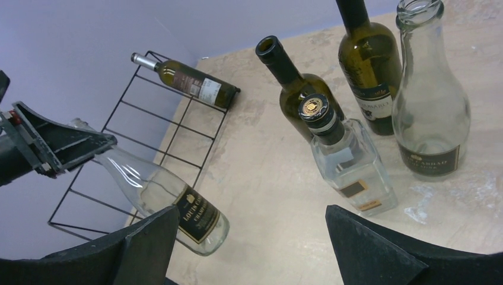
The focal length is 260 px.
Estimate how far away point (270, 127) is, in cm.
63.1
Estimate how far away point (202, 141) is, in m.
0.755
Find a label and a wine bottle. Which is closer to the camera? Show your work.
Label: pixel (200, 214), depth ≈ 42.3 cm
Wine bottle: pixel (182, 77), depth ≈ 68.4 cm
Depths: 42.3 < 68.4
Answer: label
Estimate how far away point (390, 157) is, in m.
0.447
